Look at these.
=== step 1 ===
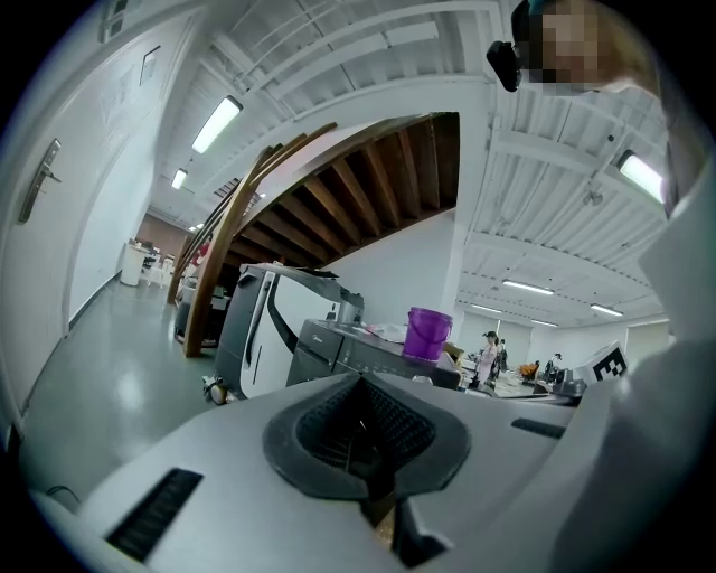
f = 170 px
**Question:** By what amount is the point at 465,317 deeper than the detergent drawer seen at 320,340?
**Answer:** 3.4 m

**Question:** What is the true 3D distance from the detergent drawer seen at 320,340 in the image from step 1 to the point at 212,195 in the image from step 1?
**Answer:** 4.2 m

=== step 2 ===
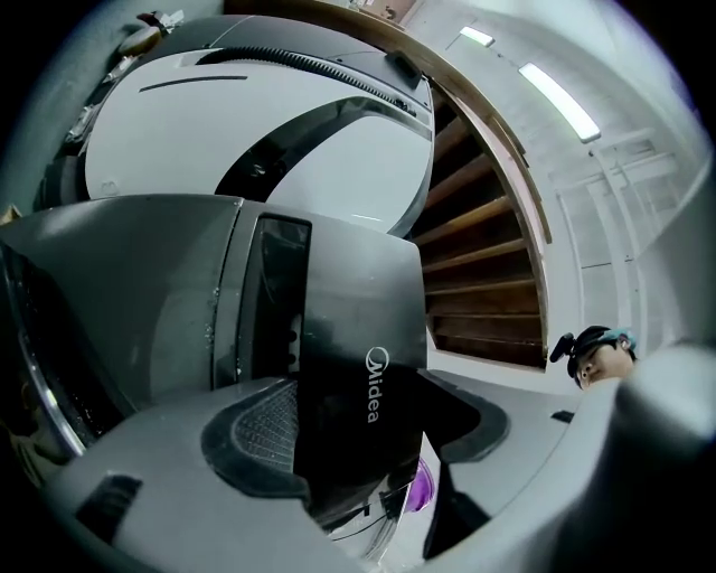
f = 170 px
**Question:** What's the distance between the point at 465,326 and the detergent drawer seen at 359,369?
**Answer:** 1.8 m

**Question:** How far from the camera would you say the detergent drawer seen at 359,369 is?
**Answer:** 0.1 m

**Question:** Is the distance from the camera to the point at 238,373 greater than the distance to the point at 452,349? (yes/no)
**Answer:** no

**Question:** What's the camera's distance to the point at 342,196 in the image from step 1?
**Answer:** 1.5 m

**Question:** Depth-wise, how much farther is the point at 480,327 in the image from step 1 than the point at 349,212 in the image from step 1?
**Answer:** 2.1 m

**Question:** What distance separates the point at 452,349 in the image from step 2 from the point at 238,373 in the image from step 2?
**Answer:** 2.1 m

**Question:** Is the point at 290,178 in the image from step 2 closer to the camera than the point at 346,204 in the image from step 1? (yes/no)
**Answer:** yes

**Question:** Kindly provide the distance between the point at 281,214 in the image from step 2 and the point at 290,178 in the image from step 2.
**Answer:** 0.2 m

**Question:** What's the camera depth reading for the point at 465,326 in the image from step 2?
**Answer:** 1.5 m

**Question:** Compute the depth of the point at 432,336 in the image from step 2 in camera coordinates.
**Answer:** 1.9 m

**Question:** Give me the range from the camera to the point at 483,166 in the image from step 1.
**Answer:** 1.0 m

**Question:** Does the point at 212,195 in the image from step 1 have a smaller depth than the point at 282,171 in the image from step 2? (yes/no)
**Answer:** no

